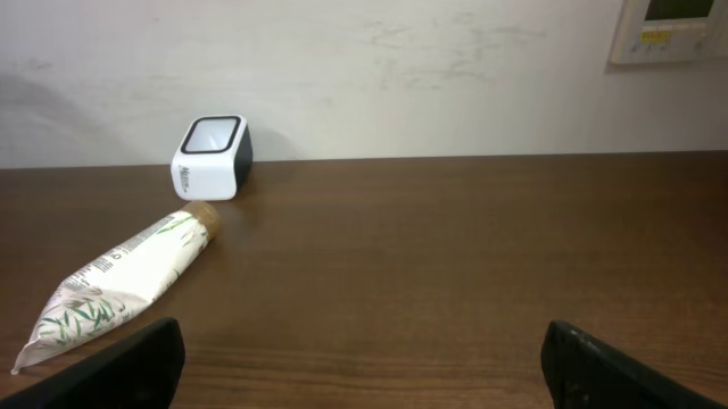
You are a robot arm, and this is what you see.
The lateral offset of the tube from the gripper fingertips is 218 millimeters left.
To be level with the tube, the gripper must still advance 189 millimeters.
